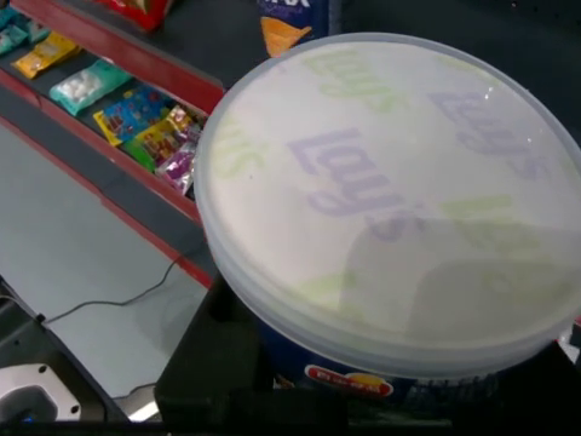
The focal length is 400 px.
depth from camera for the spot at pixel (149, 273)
1.39 m.

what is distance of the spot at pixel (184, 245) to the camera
1.28 m.

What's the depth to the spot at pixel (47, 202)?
1.60 m.

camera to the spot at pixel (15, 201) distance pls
1.62 m.

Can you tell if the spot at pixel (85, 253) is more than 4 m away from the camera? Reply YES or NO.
NO.

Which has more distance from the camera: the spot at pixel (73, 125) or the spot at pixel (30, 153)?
The spot at pixel (30, 153).

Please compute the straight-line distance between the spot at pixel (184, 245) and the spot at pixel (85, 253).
0.44 m.

